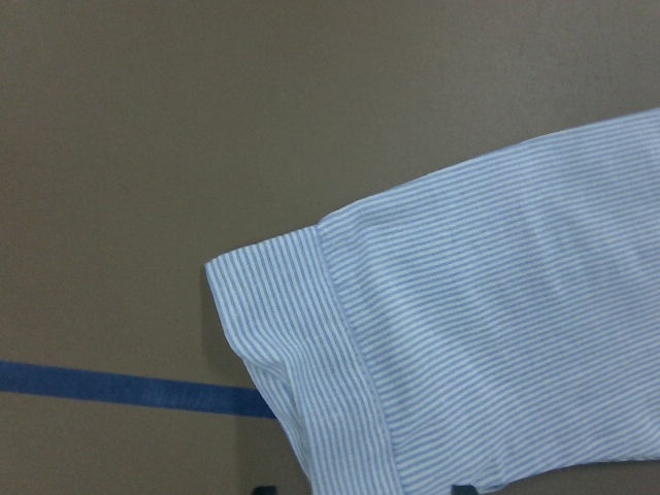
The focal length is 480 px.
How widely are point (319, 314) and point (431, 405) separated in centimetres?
5.2

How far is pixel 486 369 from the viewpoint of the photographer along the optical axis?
0.185m

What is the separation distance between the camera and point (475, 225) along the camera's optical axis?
190mm

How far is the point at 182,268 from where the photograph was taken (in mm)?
170

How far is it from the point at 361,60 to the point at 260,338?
113 mm

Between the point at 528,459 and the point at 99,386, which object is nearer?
the point at 99,386

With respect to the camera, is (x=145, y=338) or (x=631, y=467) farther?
(x=631, y=467)

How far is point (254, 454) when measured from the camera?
17.1 centimetres

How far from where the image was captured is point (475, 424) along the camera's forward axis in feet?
0.585

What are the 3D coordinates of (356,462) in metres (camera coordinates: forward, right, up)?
(0.161, 0.009, -0.071)

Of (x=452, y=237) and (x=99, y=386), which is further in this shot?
(x=452, y=237)

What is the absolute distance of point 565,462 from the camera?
0.621ft

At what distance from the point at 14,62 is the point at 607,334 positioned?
0.811 ft

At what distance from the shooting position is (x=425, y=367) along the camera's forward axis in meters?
0.174

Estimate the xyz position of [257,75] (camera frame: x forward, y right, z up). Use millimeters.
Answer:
(179, -27, 65)

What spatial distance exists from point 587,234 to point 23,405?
0.221 meters

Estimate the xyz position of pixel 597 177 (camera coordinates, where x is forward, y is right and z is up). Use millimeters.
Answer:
(204, 114, 31)

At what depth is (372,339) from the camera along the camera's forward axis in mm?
172

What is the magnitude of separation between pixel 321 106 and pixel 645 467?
203 mm

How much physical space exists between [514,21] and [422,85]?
5.3 centimetres

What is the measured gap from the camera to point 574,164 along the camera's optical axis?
0.202m
